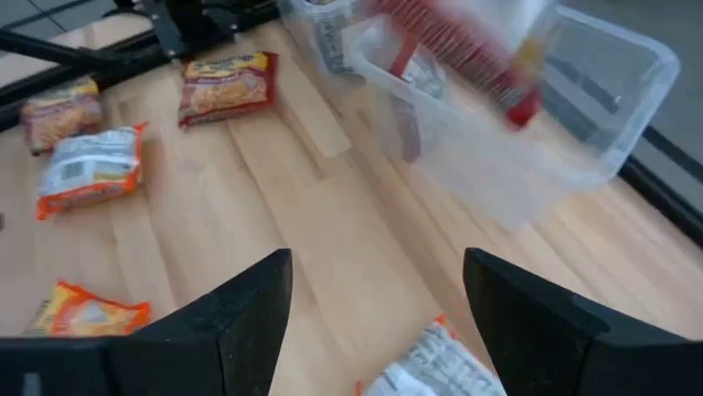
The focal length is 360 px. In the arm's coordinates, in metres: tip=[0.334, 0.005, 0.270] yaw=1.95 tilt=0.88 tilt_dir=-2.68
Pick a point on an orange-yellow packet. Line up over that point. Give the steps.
Orange-yellow packet: at (81, 315)
Spot straight below the gripper: (388, 359)
Gap right in the picture ~ -0.307 m
Gap up in the picture ~ 0.037 m
Picture right, in the arm's axes = (cos(yaw), sin(yaw)) = (cos(1.95), sin(1.95)) = (-0.370, 0.929)
Picture up, in the arm's axes = (-sin(yaw), cos(yaw)) = (-0.929, -0.370)
Move = gap right * picture right + gap up * picture up = -0.307 * (-0.370, 0.929) + 0.037 * (-0.929, -0.370) = (0.079, -0.299) m
Goal = tip + move = (0.334, 0.005) + (0.079, -0.299) = (0.413, -0.294) m
Length of the move = sqrt(0.079**2 + (-0.299)**2) = 0.309 m
Lined up to begin with (within 0.02 m)? 0.309 >= 0.02, so no
